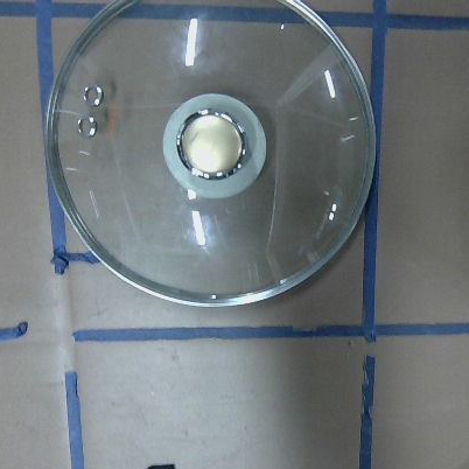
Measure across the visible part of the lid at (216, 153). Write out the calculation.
Real size ~ 24.2 cm
Edges: (46, 153), (373, 153)
Size in the image = 373 - 46 = 327 px
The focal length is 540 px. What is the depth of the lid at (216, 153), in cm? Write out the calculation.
Depth = focal length * real size / size in the image = 540 * 24.2 / 327 = 40.0 cm
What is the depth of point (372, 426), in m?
0.461
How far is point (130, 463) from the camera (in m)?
0.448
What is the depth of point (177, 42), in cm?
39.0
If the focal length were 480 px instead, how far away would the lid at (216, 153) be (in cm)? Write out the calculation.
Depth = focal length * real size / size in the image = 480 * 24.2 / 327 = 35.5 cm
